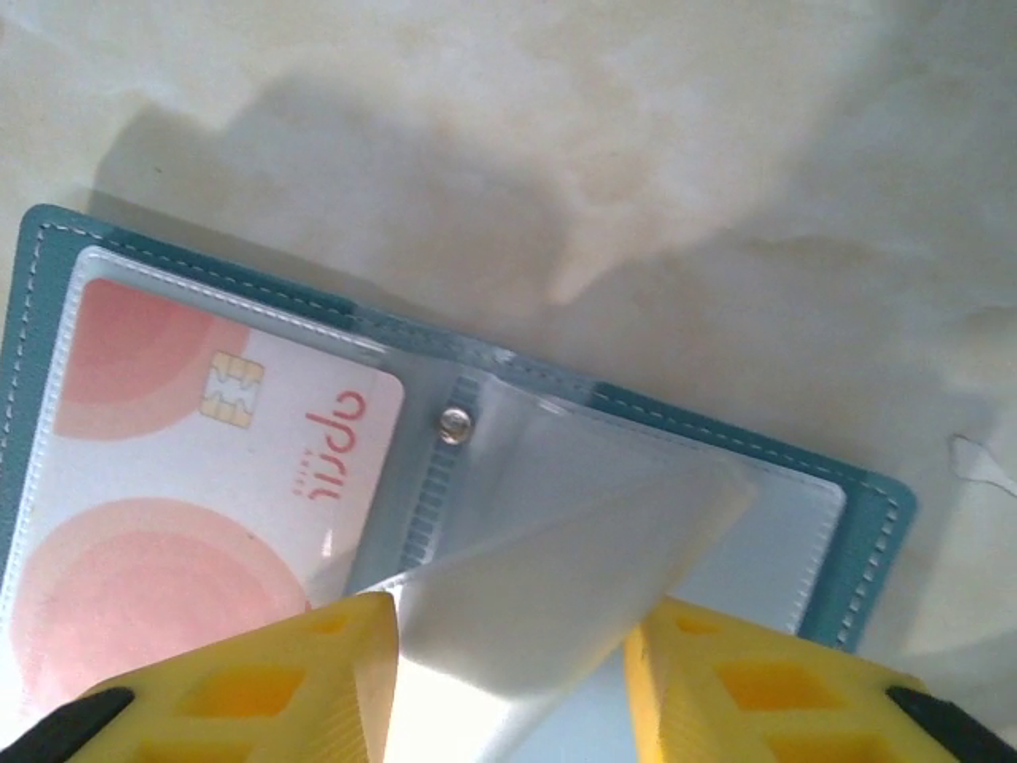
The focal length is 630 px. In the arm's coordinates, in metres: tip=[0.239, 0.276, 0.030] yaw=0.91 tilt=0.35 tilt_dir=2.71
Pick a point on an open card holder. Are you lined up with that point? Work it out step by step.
Open card holder: at (795, 525)
Spot straight below the gripper: (513, 623)
Error right in the image ≈ 0.046 m
Error up in the image ≈ 0.011 m
Image right, in the arm's axes = (cos(yaw), sin(yaw)) = (cos(0.91), sin(0.91)) = (0.614, 0.790)
Image up, in the arm's axes = (-sin(yaw), cos(yaw)) = (-0.790, 0.614)
Move = error right × image right + error up × image up = 0.046 × (0.614, 0.790) + 0.011 × (-0.790, 0.614) = (0.020, 0.043) m
Goal = tip + move = (0.239, 0.276) + (0.020, 0.043) = (0.259, 0.319) m
Distance to move = √(0.020² + 0.043²) = 0.047 m
Lined up (within 0.02 m)? 0.047 ≥ 0.02, so no
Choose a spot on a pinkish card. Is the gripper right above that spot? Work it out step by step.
Pinkish card: at (175, 461)
Spot straight below the gripper: (513, 623)
Error right in the image ≈ -0.056 m
Error up in the image ≈ 0.022 m
Image right, in the arm's axes = (cos(yaw), sin(yaw)) = (cos(0.91), sin(0.91)) = (0.614, 0.790)
Image up, in the arm's axes = (-sin(yaw), cos(yaw)) = (-0.790, 0.614)
Move = error right × image right + error up × image up = -0.056 × (0.614, 0.790) + 0.022 × (-0.790, 0.614) = (-0.052, -0.031) m
Goal = tip + move = (0.239, 0.276) + (-0.052, -0.031) = (0.187, 0.245) m
Distance to move = √((-0.052)² + (-0.031)²) = 0.061 m
Lined up (within 0.02 m)? 0.061 ≥ 0.02, so no
